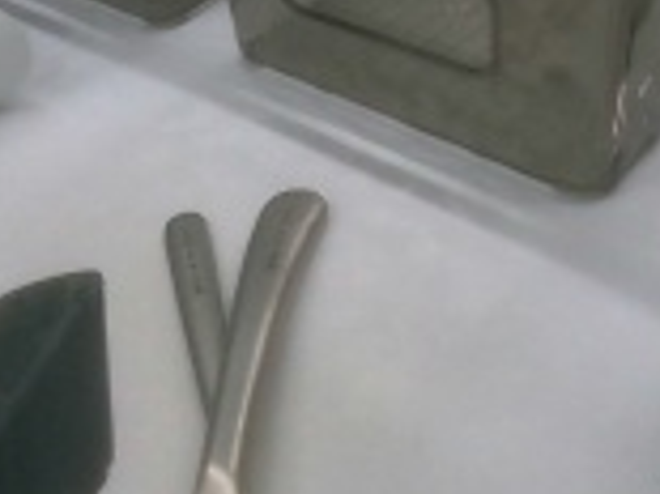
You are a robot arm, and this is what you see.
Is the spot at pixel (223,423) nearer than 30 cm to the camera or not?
yes
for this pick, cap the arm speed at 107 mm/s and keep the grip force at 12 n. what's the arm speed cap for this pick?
107 mm/s
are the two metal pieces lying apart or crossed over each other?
crossed over each other
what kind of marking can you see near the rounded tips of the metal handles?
there are small, dark stamped-looking marks too blurry to read.
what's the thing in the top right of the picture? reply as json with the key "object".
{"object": "greenish-grey boxy object with rounded corners"}
